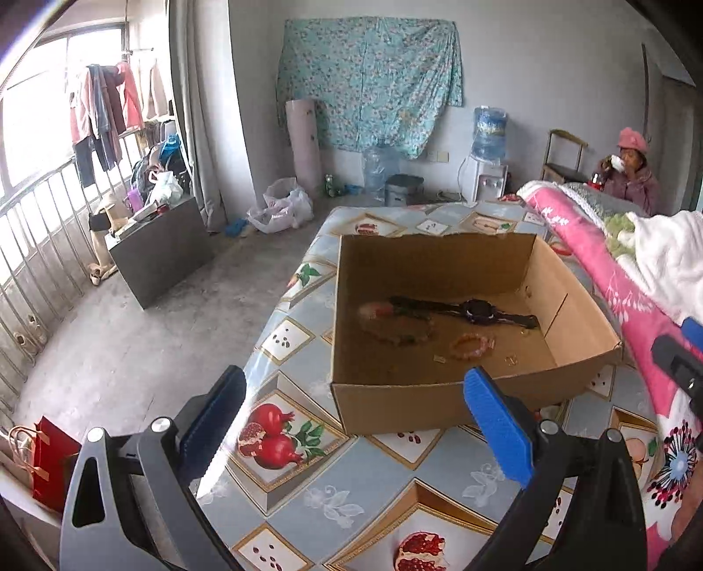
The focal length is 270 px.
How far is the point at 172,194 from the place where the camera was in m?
1.138

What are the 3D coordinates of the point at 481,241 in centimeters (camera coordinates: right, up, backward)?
(18.2, 7.7, -34.4)

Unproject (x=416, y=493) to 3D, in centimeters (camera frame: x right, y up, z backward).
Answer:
(6.3, -19.2, -20.5)

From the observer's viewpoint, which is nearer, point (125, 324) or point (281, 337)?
point (281, 337)

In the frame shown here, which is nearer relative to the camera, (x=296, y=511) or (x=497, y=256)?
(x=296, y=511)

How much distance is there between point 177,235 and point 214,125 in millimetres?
750

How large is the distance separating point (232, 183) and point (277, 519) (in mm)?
1809

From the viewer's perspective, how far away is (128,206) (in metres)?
1.101

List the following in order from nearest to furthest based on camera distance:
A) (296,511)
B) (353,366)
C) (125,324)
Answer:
1. (296,511)
2. (353,366)
3. (125,324)

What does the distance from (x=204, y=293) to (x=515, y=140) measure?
231.5 cm

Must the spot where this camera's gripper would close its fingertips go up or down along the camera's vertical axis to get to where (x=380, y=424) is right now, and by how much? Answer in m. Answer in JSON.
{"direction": "down", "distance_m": 0.087}

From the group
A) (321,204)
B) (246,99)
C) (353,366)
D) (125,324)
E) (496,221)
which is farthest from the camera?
(321,204)

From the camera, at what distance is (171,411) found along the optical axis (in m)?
0.734

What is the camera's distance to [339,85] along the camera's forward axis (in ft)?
4.900

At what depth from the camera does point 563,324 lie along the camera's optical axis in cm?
27.6

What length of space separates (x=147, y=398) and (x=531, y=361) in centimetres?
116.9

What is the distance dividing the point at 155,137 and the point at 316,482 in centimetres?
288.3

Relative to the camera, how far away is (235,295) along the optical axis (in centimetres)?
117.6

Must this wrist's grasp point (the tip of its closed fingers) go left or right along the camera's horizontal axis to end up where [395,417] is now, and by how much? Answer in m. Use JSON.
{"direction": "right", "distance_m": 0.039}

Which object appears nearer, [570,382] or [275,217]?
[570,382]

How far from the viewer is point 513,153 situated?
1.595 metres

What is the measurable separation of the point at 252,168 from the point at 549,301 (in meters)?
1.707

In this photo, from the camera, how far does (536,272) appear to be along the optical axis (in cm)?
34.0

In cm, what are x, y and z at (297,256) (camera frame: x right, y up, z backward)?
(-27.9, 20.4, -137.3)

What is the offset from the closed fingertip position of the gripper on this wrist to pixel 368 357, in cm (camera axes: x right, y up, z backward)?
(2.1, -4.3, -20.2)

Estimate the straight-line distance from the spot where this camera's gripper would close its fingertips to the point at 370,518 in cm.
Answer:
18.6

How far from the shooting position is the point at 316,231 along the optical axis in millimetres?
1566
